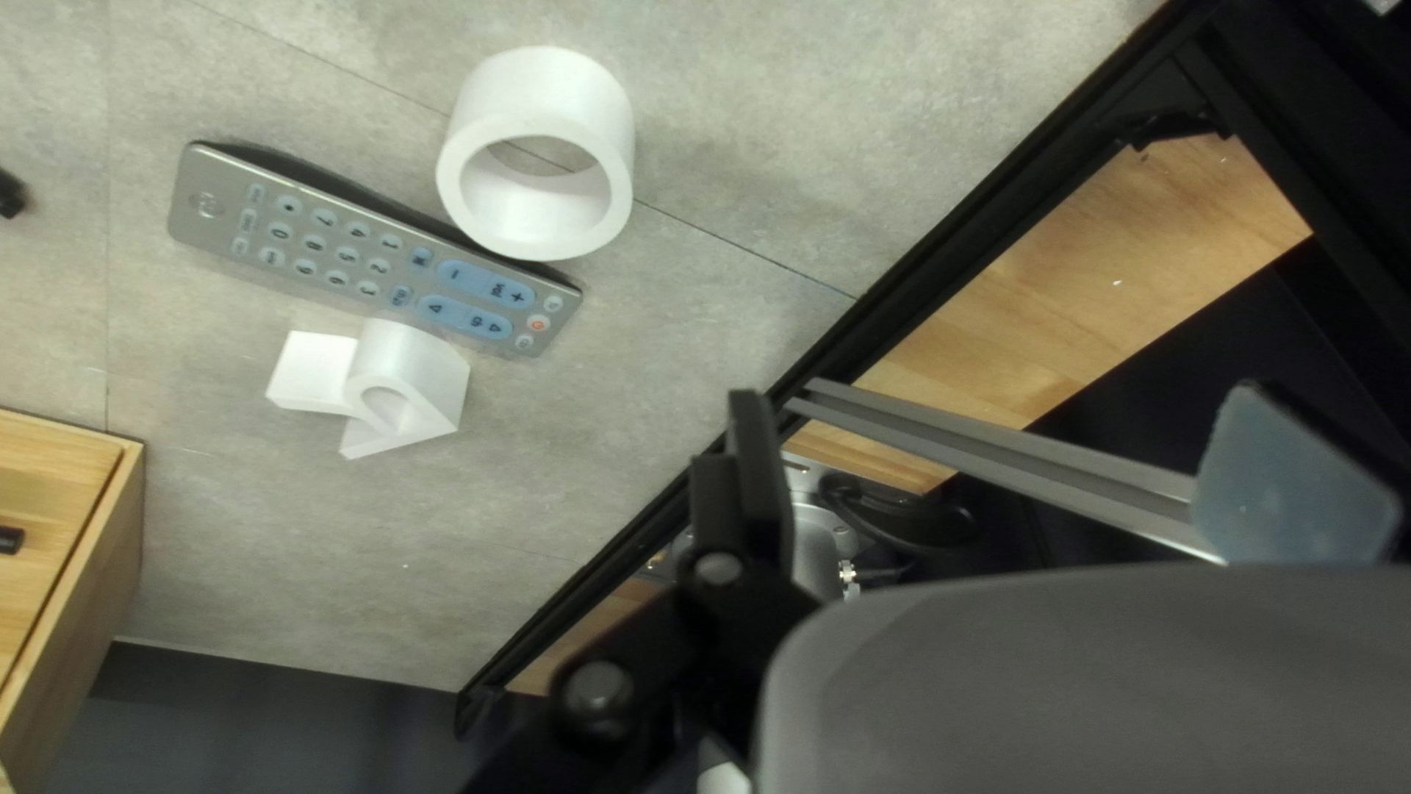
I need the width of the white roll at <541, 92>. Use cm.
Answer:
about 6.2 cm
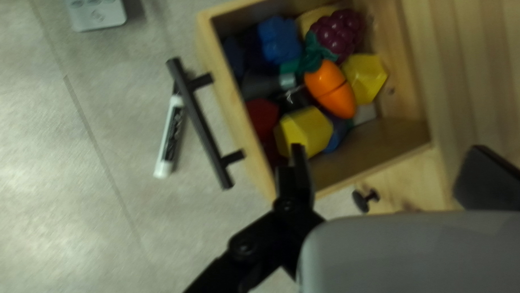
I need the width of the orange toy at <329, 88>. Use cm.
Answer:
about 3.3 cm
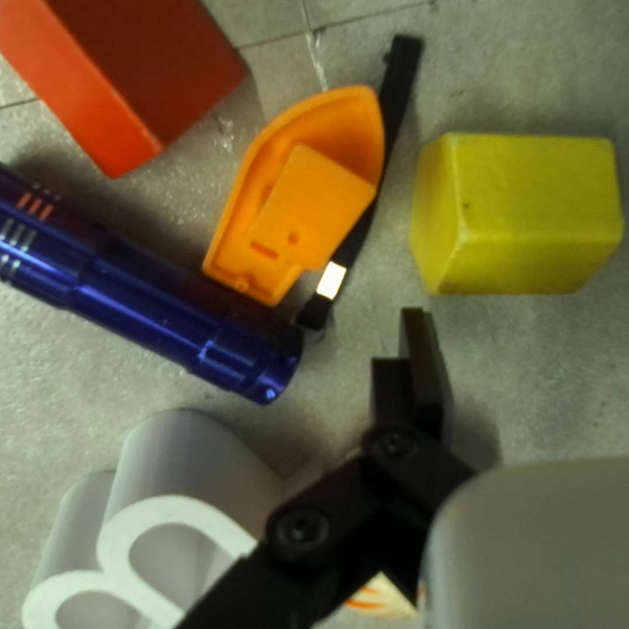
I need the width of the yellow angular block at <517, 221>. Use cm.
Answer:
about 5.0 cm
